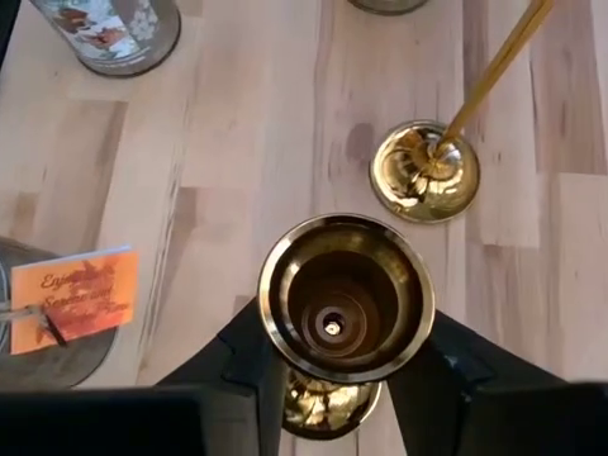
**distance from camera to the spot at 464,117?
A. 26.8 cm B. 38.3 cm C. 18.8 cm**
C

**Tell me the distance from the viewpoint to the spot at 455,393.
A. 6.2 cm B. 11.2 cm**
A

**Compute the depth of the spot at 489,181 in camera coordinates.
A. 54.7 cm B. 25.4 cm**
B

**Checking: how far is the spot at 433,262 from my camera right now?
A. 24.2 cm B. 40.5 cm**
A

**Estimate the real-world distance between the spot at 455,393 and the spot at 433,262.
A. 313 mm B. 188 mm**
B

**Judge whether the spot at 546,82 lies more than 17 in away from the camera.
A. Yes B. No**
B

